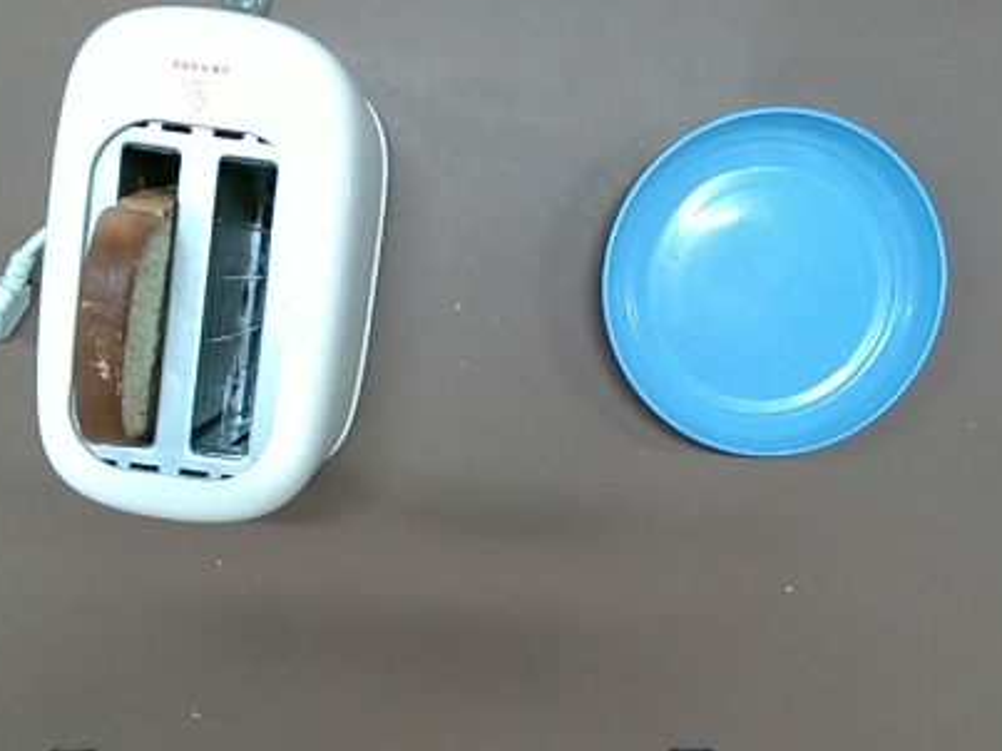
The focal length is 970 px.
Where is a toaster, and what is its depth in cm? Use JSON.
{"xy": [222, 145], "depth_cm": 40.1}
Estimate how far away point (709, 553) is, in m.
0.592
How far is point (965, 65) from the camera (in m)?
0.555
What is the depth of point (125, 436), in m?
0.399
